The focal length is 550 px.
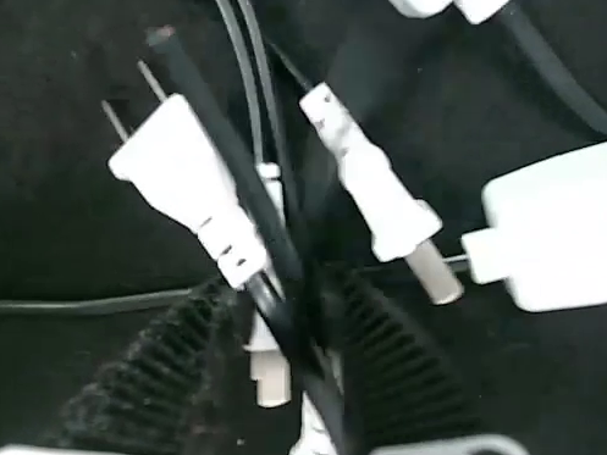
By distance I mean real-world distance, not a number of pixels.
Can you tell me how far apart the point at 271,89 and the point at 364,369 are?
61 millimetres

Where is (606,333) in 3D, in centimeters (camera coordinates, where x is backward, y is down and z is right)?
(-14.7, 2.8, 7.9)

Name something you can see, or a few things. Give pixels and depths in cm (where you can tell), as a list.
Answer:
- white outlet socket (599, 221): 11.4 cm
- white two-prong plug (177, 177): 11.1 cm
- black cable (237, 156)

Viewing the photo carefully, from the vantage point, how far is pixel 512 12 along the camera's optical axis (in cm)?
12.0

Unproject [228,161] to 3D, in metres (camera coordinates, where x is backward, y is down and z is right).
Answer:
(-0.109, -0.013, -0.015)

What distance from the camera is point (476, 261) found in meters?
0.126

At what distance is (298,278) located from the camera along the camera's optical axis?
121 millimetres

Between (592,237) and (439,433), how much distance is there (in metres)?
0.058

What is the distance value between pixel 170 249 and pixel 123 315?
0.073ft

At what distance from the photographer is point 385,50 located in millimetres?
123

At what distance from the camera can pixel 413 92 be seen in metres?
0.126

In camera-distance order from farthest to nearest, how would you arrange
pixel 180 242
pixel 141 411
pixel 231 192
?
pixel 180 242
pixel 231 192
pixel 141 411

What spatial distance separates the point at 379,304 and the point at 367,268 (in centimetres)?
2.6

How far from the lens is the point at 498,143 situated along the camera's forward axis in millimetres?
130

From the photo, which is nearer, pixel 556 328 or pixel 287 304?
pixel 287 304

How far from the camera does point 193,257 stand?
0.453 ft

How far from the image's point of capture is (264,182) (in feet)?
0.372
